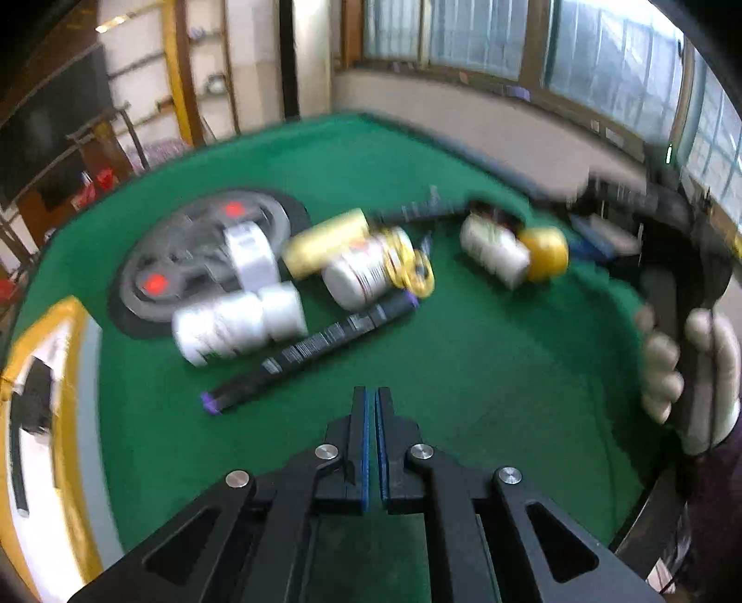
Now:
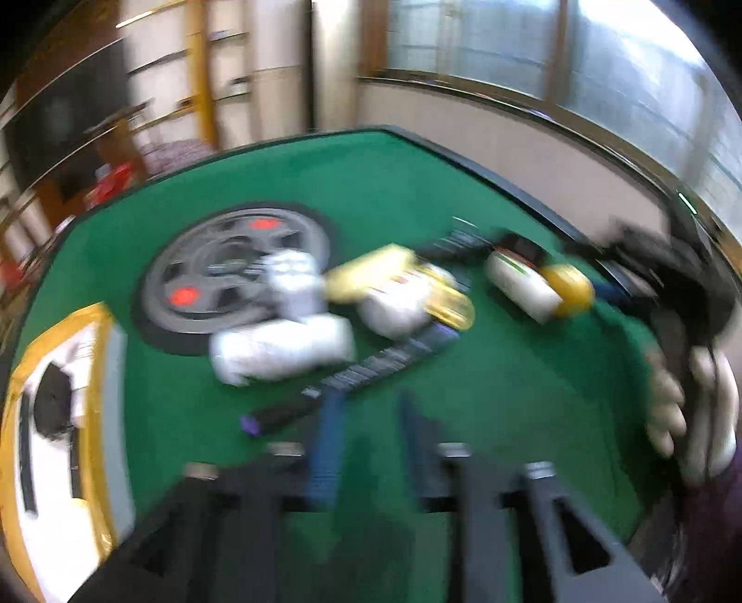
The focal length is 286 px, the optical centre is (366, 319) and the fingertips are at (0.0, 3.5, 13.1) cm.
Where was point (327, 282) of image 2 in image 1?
[283, 254]
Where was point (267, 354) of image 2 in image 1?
[221, 329]
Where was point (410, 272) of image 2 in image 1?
[368, 239]
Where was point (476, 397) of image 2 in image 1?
[443, 366]
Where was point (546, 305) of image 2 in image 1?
[515, 268]
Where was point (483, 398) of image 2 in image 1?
[451, 367]
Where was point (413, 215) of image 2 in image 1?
[385, 193]
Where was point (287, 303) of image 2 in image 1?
[240, 276]
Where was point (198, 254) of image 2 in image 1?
[170, 244]
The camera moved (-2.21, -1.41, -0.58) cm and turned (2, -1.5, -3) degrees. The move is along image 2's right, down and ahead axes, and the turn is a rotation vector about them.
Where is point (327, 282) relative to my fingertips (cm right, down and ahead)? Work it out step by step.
Same point in image 1: (283, 254)
Lens distortion: too large to triangulate
Estimated depth ≈ 19.9 cm
Right of the camera = (x − centre x) × depth / focal length = (327 − 366) × 19.9 / 286 = -2.7 cm
Down from the camera = (y − centre y) × depth / focal length = (282 − 319) × 19.9 / 286 = -2.6 cm
Offset = (right, down, depth) − fingertips = (-2.7, -2.6, 19.9) − (0.0, 3.5, 13.1) = (-2.7, -6.1, 6.8) cm
Is that point where the fingertips would close? no
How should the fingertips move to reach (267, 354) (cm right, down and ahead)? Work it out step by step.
Same point in image 1: (221, 329)
Lens distortion: too large to triangulate
Estimated depth ≈ 16.1 cm
Right of the camera ≈ -5.8 cm
Down from the camera ≈ 2.0 cm
Offset = (right, down, depth) − fingertips = (-5.8, 2.0, 16.1) − (0.0, 3.5, 13.1) = (-5.8, -1.5, 3.0) cm
Is that point where the fingertips would close? no
